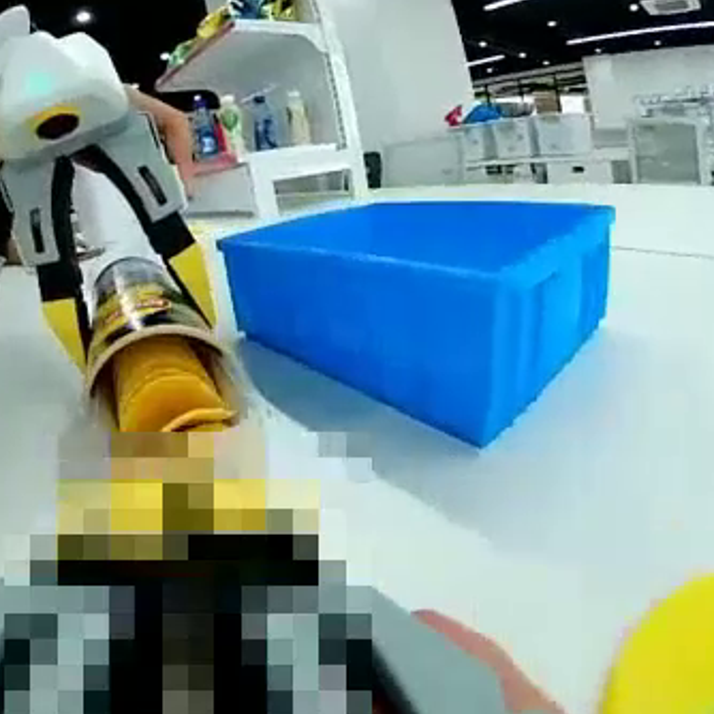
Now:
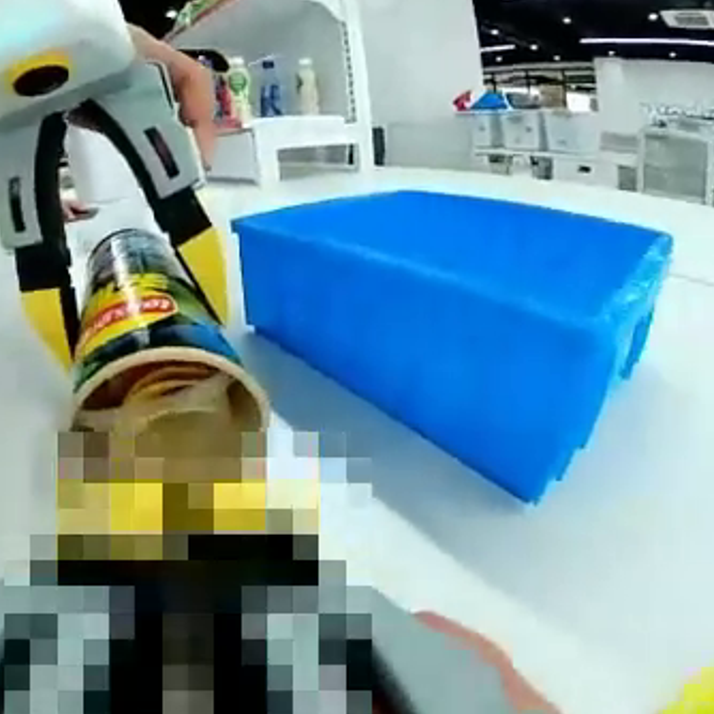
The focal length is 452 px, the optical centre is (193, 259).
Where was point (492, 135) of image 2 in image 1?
[485, 147]
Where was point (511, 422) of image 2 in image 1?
[457, 378]
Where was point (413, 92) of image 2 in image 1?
[405, 113]
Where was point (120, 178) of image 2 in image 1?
[124, 220]
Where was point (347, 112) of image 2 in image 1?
[337, 139]
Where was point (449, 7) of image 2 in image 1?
[433, 25]
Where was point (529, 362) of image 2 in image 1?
[459, 322]
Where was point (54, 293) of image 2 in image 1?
[70, 303]
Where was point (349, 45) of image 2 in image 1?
[334, 75]
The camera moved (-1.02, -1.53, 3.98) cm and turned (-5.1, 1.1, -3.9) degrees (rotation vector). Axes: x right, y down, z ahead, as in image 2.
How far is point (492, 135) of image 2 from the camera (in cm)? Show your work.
Same point in image 1: (485, 147)
Lens distortion: too large to triangulate
Depth by eye ≈ 211.2 cm
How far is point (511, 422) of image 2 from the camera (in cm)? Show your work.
Same point in image 1: (457, 378)
Lens distortion: too large to triangulate
Depth by eye ≈ 11.8 cm
